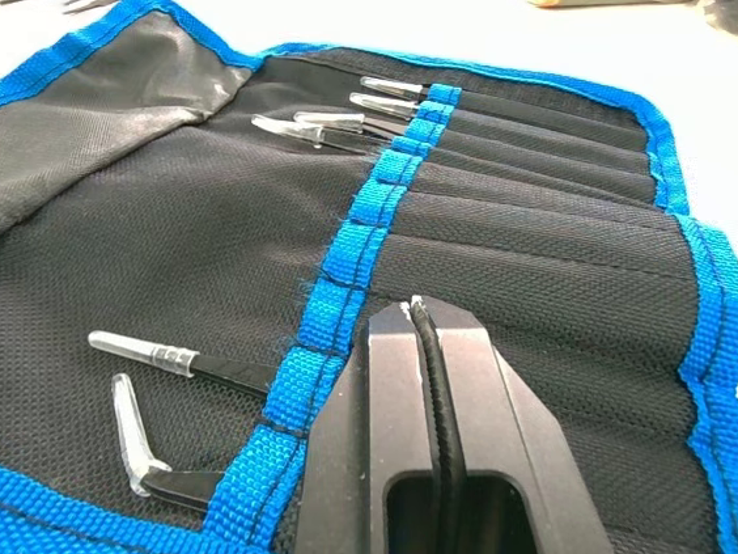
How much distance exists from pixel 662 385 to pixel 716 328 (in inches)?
0.71

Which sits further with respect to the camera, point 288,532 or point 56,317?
point 56,317

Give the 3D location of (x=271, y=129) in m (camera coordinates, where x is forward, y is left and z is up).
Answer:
(0.186, 0.036, 0.054)

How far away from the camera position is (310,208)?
0.480ft

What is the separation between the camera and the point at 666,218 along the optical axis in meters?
0.144

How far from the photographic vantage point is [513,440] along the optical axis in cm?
6.2

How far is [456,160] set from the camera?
172 millimetres

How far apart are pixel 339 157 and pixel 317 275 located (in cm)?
5.3

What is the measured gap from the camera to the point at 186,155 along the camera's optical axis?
0.159m

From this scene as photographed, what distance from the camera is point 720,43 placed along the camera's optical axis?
312 millimetres

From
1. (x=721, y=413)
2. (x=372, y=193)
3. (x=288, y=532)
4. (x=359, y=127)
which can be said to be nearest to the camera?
(x=288, y=532)

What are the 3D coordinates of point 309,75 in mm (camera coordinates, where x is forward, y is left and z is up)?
(219, 26, 86)

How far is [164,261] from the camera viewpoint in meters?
0.129

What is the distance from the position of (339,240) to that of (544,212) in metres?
0.058

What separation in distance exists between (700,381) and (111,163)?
0.167m

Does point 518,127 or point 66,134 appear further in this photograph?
point 518,127

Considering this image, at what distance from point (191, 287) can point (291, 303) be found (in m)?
0.026

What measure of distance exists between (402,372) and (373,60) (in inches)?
7.37

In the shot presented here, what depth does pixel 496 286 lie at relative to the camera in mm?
122

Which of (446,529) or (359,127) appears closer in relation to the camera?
(446,529)

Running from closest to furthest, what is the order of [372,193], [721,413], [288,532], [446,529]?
[446,529] → [288,532] → [721,413] → [372,193]

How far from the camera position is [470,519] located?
2.37 inches

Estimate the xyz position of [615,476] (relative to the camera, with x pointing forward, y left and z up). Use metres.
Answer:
(0.098, -0.047, -0.038)
